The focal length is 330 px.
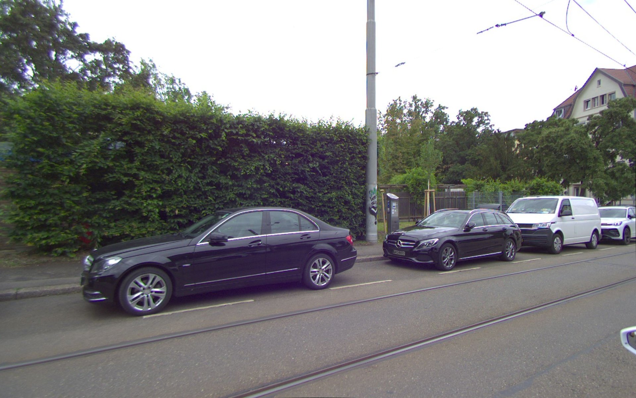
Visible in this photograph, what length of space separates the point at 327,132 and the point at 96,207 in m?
6.72

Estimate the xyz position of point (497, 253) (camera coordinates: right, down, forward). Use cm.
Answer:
(507, 142, 932)

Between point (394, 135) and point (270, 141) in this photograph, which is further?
point (394, 135)

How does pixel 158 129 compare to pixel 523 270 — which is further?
pixel 158 129

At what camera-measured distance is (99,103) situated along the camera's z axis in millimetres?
7484

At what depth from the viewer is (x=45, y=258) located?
6.87 meters

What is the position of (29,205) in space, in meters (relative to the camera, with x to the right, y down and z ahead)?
(-6.04, 0.08, 6.78)

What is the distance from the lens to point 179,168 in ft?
26.9

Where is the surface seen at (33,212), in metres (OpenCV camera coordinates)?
(-6.08, 0.23, 6.92)

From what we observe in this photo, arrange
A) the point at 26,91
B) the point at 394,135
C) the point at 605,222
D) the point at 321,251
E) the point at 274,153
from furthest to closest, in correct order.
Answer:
the point at 394,135 → the point at 605,222 → the point at 274,153 → the point at 26,91 → the point at 321,251

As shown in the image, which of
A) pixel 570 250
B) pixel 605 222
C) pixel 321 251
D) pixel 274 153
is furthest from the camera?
pixel 605 222

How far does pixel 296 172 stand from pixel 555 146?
76.8ft

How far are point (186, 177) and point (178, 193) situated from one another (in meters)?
0.48

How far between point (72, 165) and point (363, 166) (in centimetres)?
820

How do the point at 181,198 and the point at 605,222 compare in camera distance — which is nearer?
the point at 181,198

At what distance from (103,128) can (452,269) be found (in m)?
8.97

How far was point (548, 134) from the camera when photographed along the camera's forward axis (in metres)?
24.6

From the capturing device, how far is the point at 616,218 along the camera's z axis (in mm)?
14009

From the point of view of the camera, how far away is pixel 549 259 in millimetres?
8797

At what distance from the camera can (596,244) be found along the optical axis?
12.9 metres

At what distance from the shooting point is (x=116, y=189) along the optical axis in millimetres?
8619

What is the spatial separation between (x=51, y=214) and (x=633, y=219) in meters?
21.7

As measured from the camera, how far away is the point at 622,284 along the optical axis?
6.19m
